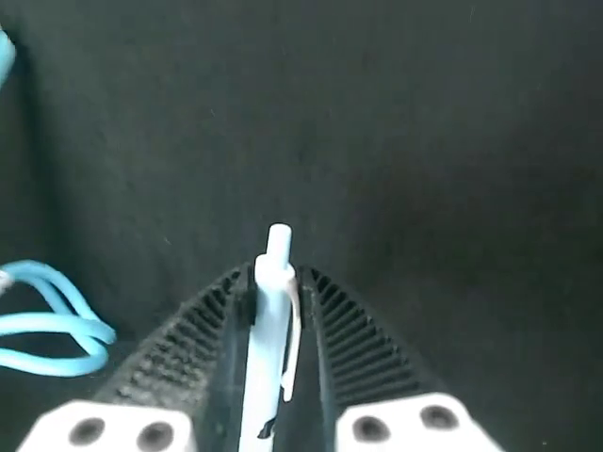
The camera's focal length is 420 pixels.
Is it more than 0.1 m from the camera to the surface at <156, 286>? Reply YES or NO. YES.
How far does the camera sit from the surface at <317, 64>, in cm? 21.2 cm.
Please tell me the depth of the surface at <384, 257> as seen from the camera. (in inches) 7.6 in.
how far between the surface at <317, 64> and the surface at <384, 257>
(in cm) 10.1 cm.
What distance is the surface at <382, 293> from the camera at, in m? 0.190 m.
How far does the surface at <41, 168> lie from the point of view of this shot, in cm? 20.8 cm.
